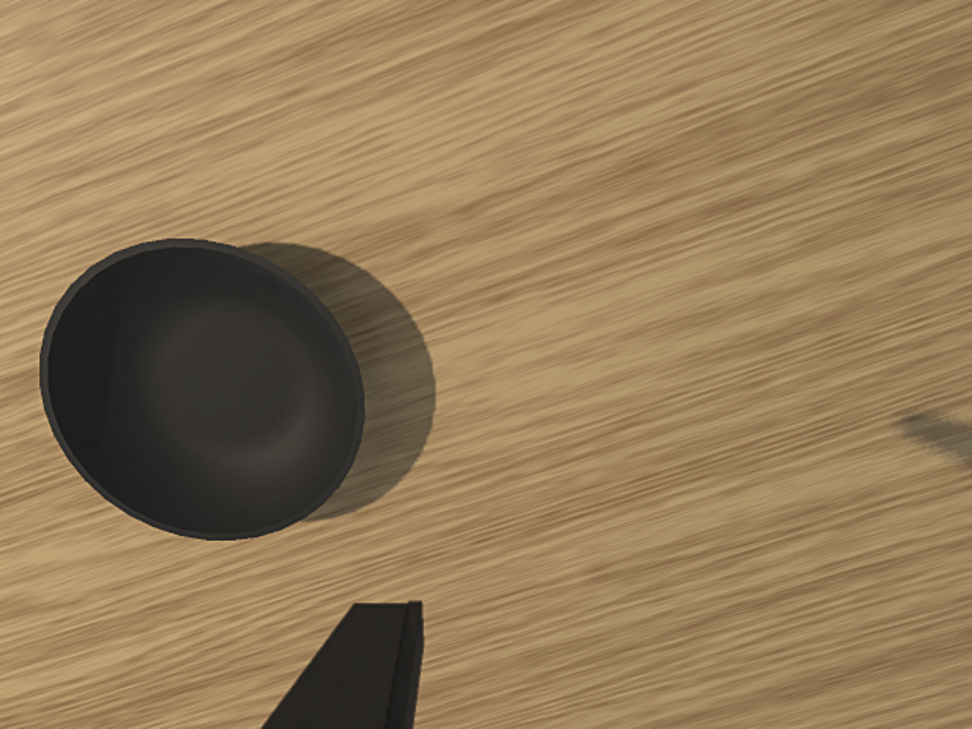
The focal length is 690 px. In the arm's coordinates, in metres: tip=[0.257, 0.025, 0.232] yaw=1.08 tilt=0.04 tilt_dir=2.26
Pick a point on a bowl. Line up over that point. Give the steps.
Bowl: at (202, 389)
Where the gripper would land: (571, 312)
Gap right in the picture ≈ -0.147 m
Gap up in the picture ≈ -0.029 m
Picture right, in the arm's axes = (cos(yaw), sin(yaw)) = (cos(1.08), sin(1.08)) = (0.471, 0.882)
Picture up, in the arm's axes = (-sin(yaw), cos(yaw)) = (-0.882, 0.471)
Move = gap right · picture right + gap up · picture up = -0.147 · (0.471, 0.882) + (-0.029) · (-0.882, 0.471) = (-0.044, -0.143) m
New position = tip + move = (0.257, 0.025) + (-0.044, -0.143) = (0.213, -0.118) m
Length of the move = √((-0.044)² + (-0.143)²) = 0.150 m
Lined up to begin with (within 0.02 m)? 0.150 ≥ 0.02, so no
